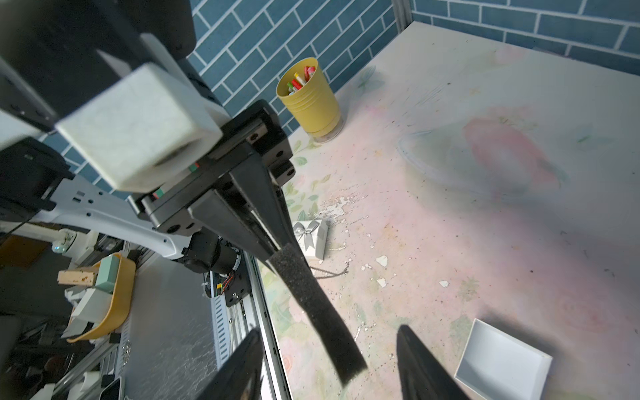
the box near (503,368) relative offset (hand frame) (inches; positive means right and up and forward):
(8.6, -7.8, 4.0)
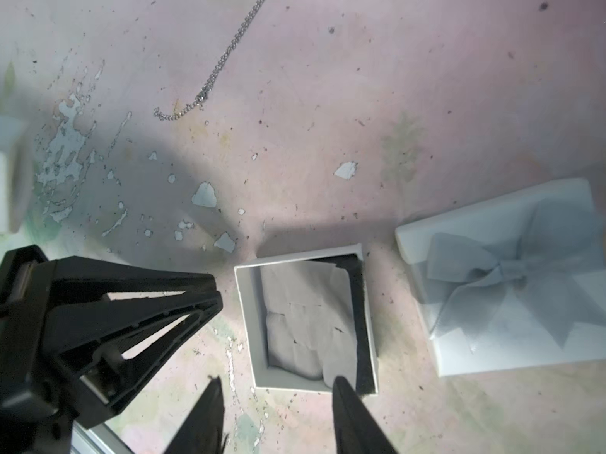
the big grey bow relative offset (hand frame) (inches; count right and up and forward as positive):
(4.8, 1.5, 1.5)
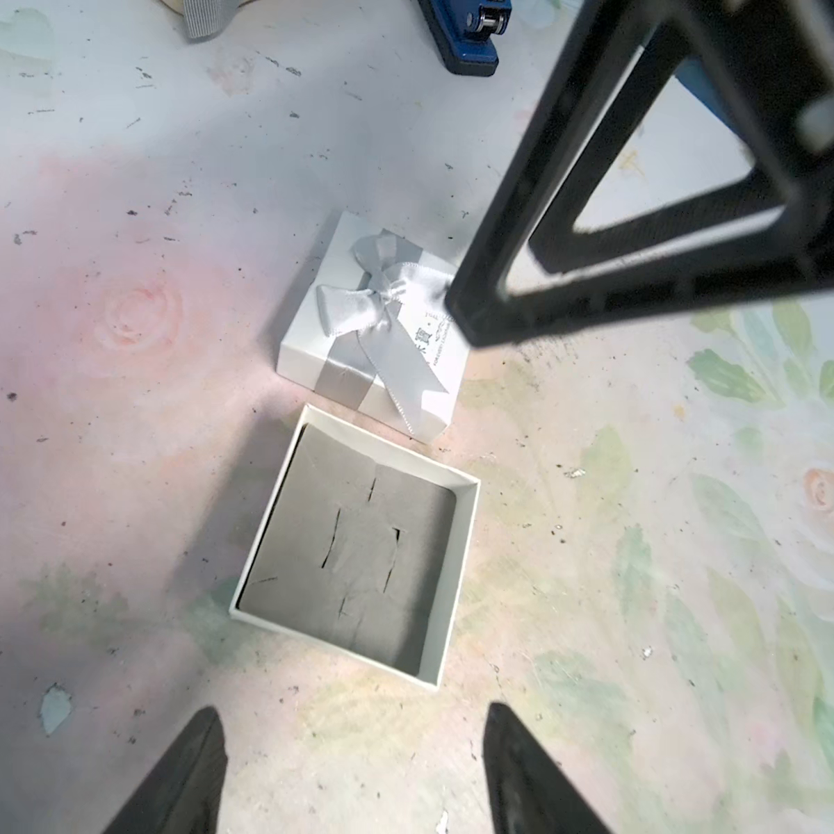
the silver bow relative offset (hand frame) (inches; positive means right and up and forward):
(0.0, 1.9, 5.2)
